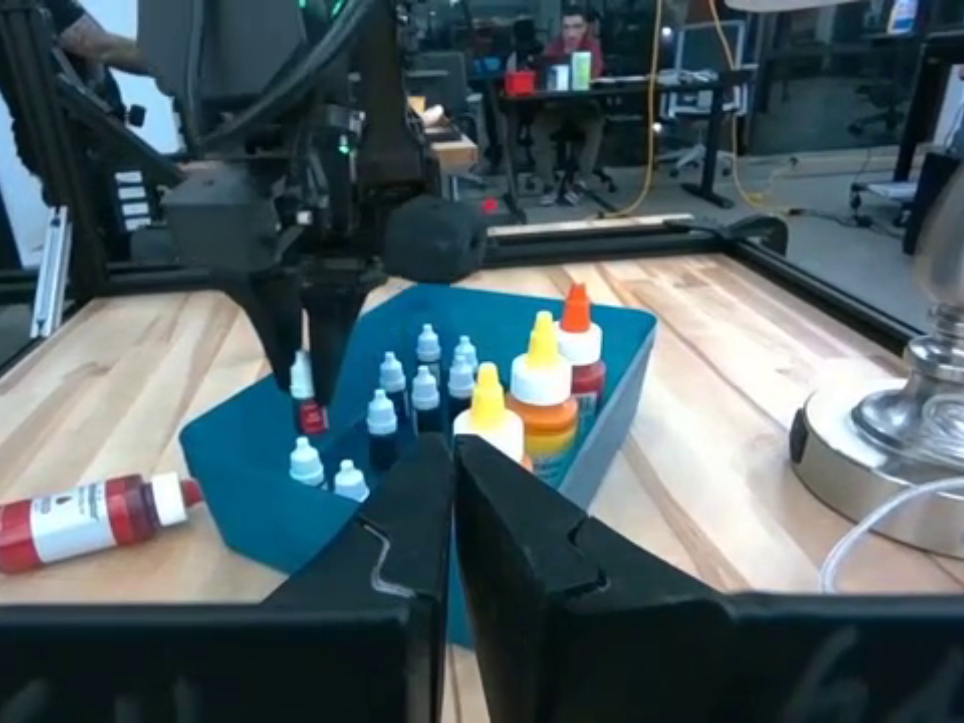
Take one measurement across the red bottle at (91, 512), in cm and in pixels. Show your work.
Actual span: about 3.3 cm
Edge pixels: (85, 486), (100, 549)
Span in the image = sqrt((100 - 85)^2 + (549 - 486)^2) = 65 px
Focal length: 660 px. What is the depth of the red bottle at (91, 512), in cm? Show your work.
Depth = focal length * actual span / span in the image = 660 * 3.3 / 65 = 33.5 cm
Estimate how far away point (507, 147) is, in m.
3.543
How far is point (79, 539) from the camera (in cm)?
32.6
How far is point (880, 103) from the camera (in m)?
3.805
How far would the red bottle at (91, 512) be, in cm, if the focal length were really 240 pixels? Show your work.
Depth = focal length * actual span / span in the image = 240 * 3.3 / 65 = 12.2 cm
